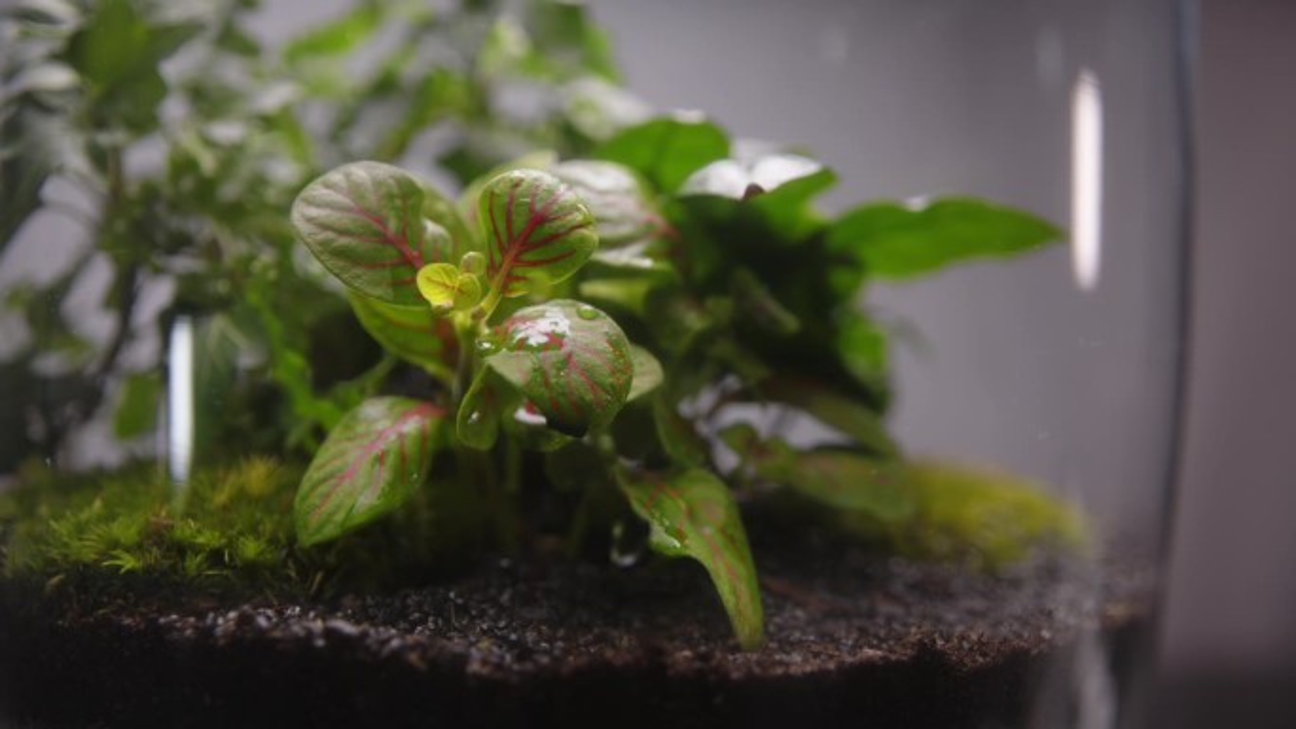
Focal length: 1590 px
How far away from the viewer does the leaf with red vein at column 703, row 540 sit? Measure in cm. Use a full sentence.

The camera sees the leaf with red vein at column 703, row 540 at a depth of 24.2 centimetres.

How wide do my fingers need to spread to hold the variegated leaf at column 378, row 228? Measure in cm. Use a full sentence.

Width-wise, the variegated leaf at column 378, row 228 comes in at 1.9 centimetres.

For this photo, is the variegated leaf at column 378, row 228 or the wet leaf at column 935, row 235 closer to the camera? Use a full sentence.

The nearer to the camera, of the variegated leaf at column 378, row 228 and the wet leaf at column 935, row 235, is the variegated leaf.

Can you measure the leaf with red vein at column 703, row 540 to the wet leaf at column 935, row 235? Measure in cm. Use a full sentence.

The Euclidean distance from the leaf with red vein at column 703, row 540 to the wet leaf at column 935, row 235 measures 8.5 centimetres.

